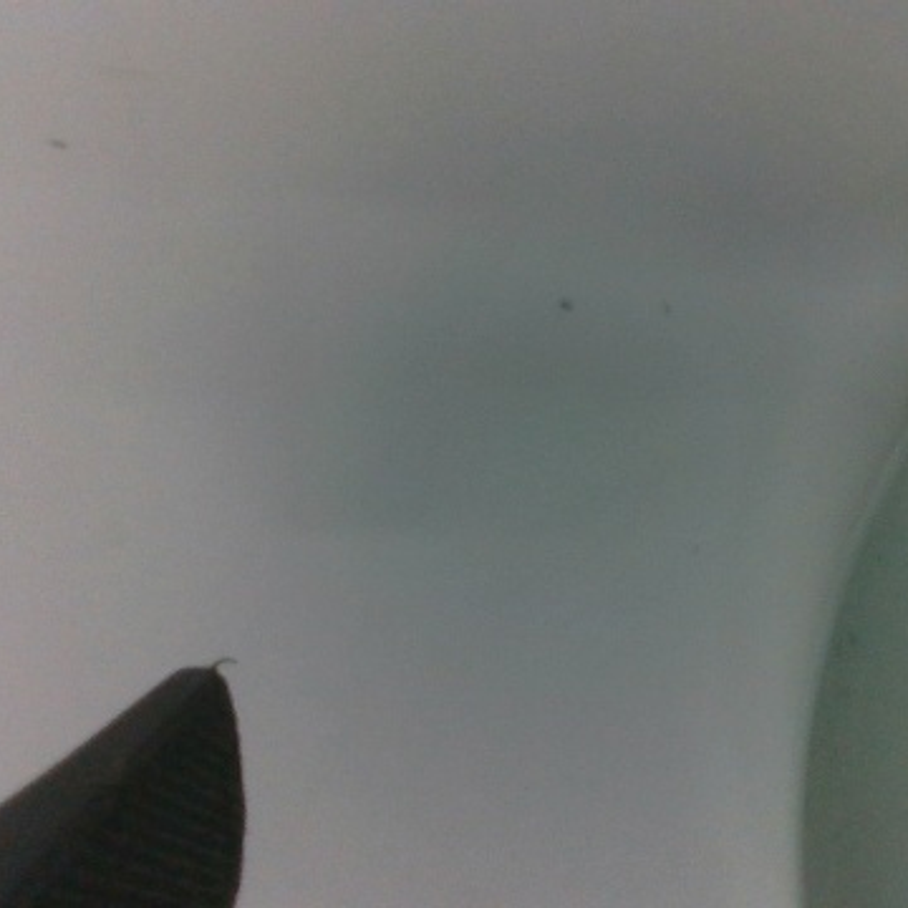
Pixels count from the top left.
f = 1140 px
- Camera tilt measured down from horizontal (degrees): 89
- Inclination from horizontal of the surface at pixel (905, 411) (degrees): 0
